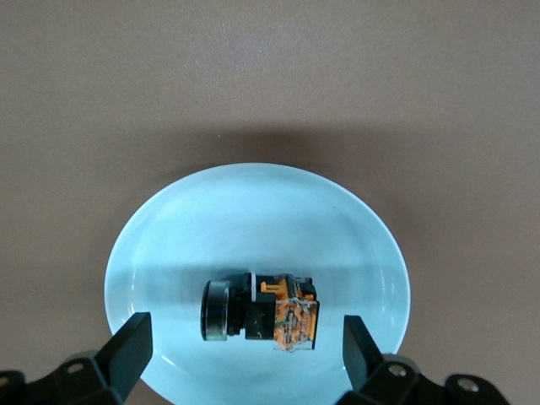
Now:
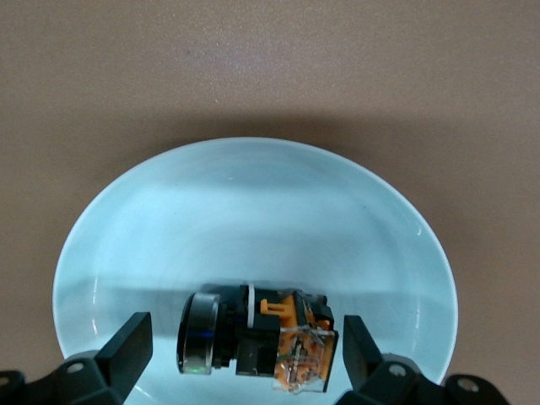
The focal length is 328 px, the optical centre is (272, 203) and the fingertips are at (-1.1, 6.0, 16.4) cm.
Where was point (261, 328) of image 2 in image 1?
[261, 301]
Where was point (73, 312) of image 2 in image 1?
[118, 297]
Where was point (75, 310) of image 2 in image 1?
[120, 295]
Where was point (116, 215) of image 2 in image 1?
[149, 224]
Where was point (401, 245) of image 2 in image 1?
[364, 235]
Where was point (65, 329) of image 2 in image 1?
[113, 309]
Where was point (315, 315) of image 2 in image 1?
[302, 291]
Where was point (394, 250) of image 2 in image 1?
[359, 238]
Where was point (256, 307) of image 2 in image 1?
[258, 288]
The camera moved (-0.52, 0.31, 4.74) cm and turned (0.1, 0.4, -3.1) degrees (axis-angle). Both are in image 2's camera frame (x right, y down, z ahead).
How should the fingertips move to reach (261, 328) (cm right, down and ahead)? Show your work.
In image 1: (261, 301)
Lens distortion: small
With the camera's turn undone = (261, 301) rotated by (-0.1, -0.4, 3.1) degrees = (253, 301)
Shift in y = 301 - 328 = -27 px
Pixels from centre = 301 - 203 = 98 px
Depth = (focal length · move down - pixels from centre · move ahead) / shift = (328 · 0.31 - 98 · 4.74) / (-27) = (101.68 - 464.52) / (-27) = -362.84 / (-27) = 13.4 cm
Right of the camera = (x - centre x) · depth / focal length = (261 - 272) · 13.4 / 328 = -0.4 cm
Down from the camera = (y - centre y) · depth / focal length = (328 - 203) · 13.4 / 328 = 5.1 cm
Offset = (right, down, depth) - fingertips = (-0.4, 5.1, 13.4) - (-1.1, 6.0, 16.4) = (0.7, -0.9, -3.0) cm
Between the fingers? maybe
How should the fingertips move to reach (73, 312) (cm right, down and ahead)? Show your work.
In image 1: (118, 297)
Lens distortion: small
With the camera's turn undone = (118, 297) rotated by (-0.1, -0.4, 3.1) degrees = (110, 289)
Shift in x = 110 - 73 = 37 px
Pixels from centre = 110 - 272 = -162 px
Depth = (focal length · move right - pixels from centre · move ahead) / shift = (328 · (-0.52) - (-162) · 4.74) / 37 = (-170.56 - (-767.88)) / 37 = 597.32 / 37 = 16.1 cm
Right of the camera = (x - centre x) · depth / focal length = (73 - 272) · 16.1 / 328 = -9.8 cm
Down from the camera = (y - centre y) · depth / focal length = (312 - 203) · 16.1 / 328 = 5.4 cm
Offset = (right, down, depth) - fingertips = (-9.8, 5.4, 16.1) - (-1.1, 6.0, 16.4) = (-8.7, -0.6, -0.3) cm
Between the fingers? no
